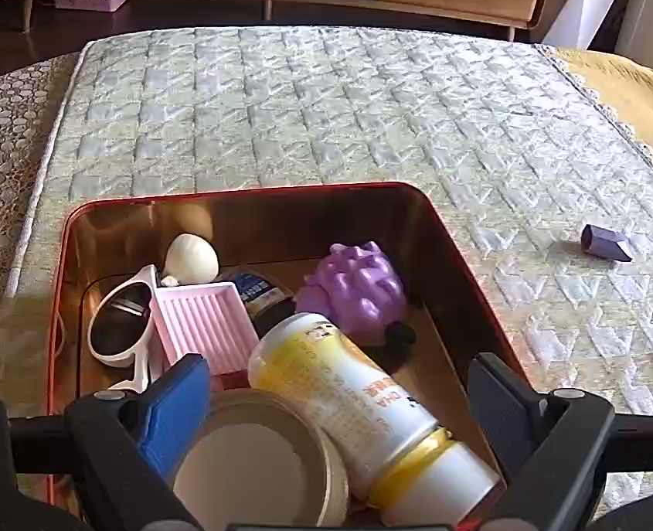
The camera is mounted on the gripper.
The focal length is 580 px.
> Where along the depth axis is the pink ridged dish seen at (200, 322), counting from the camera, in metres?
0.257
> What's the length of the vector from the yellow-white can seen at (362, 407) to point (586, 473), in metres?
0.145
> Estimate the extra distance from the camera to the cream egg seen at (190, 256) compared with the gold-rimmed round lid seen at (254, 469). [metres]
0.084
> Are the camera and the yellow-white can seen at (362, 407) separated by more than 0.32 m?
No
